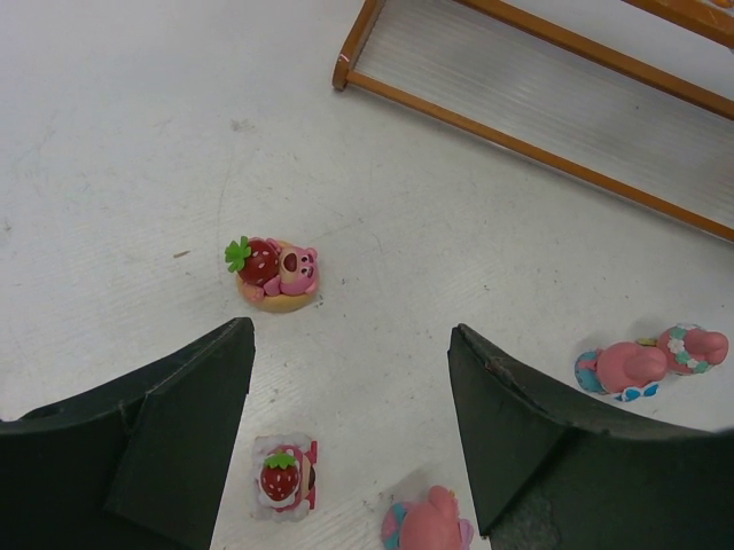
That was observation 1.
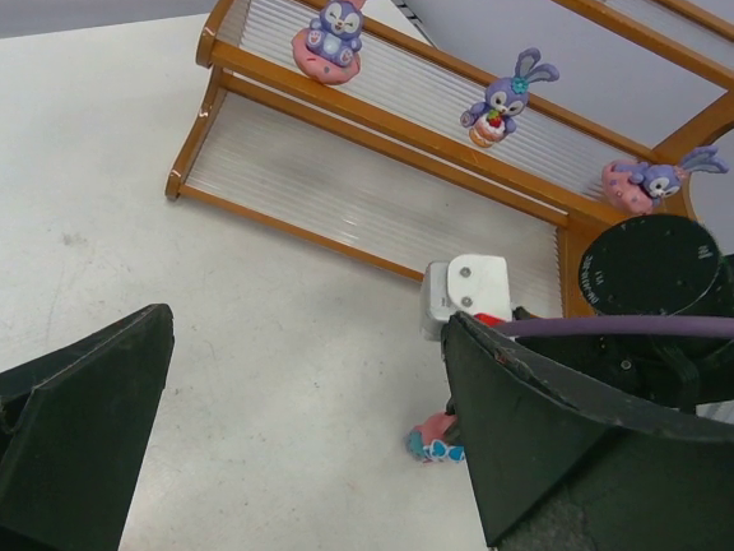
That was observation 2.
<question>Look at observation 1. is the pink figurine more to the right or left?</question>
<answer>right</answer>
